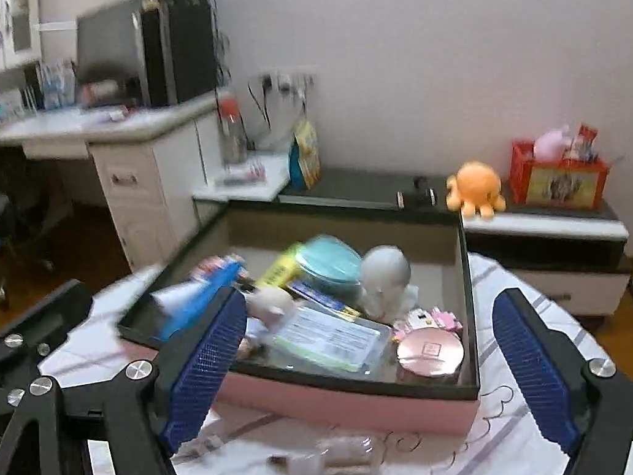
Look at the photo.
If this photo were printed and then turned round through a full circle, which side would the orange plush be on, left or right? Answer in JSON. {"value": "right"}
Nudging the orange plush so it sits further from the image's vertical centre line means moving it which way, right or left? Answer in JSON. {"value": "right"}
